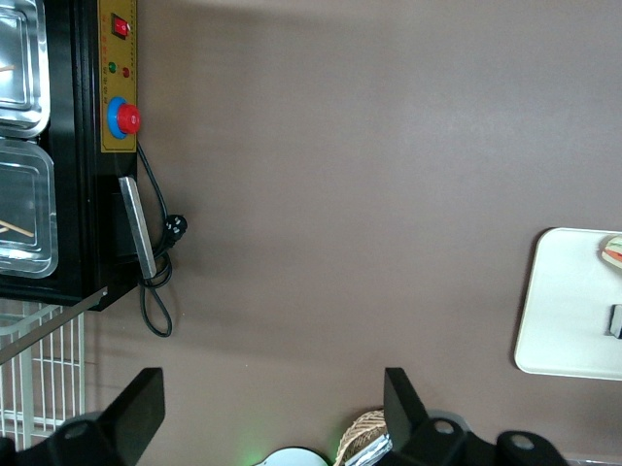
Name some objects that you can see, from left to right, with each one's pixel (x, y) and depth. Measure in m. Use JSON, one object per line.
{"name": "clear plastic container", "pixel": [28, 224], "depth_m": 0.489}
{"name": "white wire basket", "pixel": [42, 387], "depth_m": 0.698}
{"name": "wicker basket", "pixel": [368, 427], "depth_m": 0.631}
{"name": "white tray", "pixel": [572, 292], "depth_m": 0.603}

